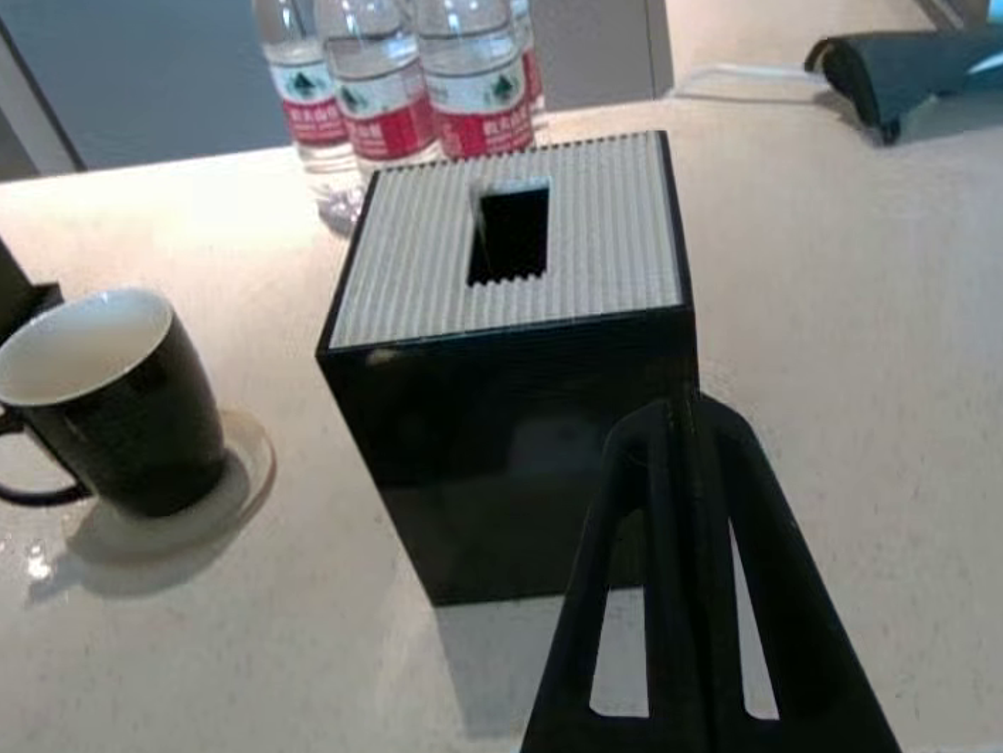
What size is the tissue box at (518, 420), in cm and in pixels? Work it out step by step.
Actual size: about 18.5 cm
Endpoints: (478, 159), (546, 595)
Size in pixels = sqrt((546 - 478)^2 + (595 - 159)^2) = 441 px
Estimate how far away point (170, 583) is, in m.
0.458
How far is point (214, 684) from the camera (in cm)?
41.2
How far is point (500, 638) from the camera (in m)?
0.404
